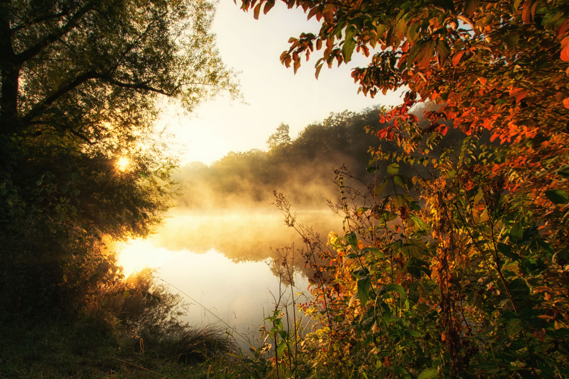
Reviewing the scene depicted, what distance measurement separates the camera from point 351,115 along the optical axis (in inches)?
1041

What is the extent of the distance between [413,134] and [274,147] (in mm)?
28246

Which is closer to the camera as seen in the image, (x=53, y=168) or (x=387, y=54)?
(x=387, y=54)

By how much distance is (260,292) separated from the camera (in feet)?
15.3

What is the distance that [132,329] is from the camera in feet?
11.0

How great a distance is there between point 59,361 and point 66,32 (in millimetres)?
5185

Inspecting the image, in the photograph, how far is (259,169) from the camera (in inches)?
1109

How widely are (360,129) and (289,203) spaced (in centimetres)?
2471

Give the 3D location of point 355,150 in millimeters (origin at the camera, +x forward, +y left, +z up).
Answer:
(24165, -7390, 4041)

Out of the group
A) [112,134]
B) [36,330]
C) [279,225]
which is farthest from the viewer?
[279,225]

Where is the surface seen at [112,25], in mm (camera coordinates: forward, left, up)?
(4335, 3124, 2978)

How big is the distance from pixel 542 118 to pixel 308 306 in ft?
6.95

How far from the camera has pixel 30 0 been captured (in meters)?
3.81

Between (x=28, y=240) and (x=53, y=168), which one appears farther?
(x=53, y=168)

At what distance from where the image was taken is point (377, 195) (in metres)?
0.88

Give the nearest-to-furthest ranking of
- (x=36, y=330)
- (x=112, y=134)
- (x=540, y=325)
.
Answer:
(x=540, y=325) → (x=36, y=330) → (x=112, y=134)

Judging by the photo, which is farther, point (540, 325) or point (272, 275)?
point (272, 275)

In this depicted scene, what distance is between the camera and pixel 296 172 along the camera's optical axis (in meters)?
25.6

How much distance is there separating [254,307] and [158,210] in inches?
141

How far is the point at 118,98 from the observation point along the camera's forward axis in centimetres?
501

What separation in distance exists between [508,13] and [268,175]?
2613 cm

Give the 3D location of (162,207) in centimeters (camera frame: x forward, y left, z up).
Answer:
(599, 307, -47)

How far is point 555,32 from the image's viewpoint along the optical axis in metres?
0.93
